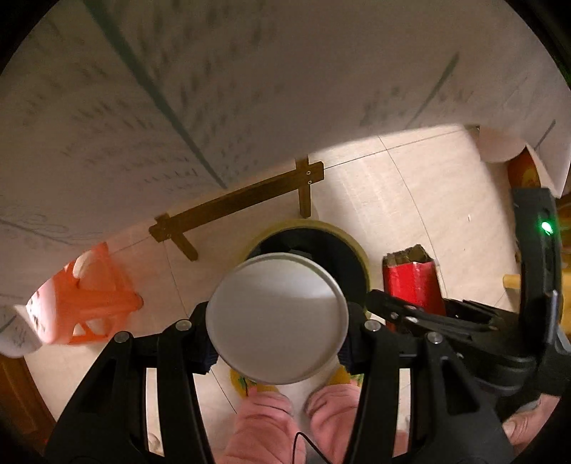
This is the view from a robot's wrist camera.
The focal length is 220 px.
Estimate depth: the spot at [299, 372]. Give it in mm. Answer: 66 mm
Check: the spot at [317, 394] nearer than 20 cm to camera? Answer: no
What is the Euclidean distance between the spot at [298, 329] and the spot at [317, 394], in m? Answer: 0.645 m
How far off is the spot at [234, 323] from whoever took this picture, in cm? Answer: 7.6 cm
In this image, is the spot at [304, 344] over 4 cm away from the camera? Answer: yes
